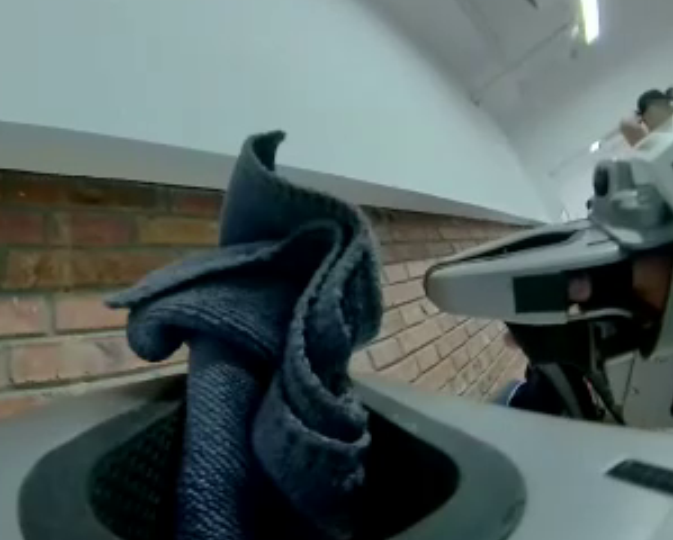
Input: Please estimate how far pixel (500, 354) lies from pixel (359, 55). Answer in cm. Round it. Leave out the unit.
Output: 120
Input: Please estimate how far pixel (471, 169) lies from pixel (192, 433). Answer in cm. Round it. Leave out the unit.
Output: 157
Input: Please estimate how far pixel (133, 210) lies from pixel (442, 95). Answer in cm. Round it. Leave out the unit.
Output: 178
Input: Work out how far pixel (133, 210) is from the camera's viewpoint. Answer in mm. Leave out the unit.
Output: 435
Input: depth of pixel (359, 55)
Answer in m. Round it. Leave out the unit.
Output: 0.98
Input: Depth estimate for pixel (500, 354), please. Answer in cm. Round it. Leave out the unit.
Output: 131
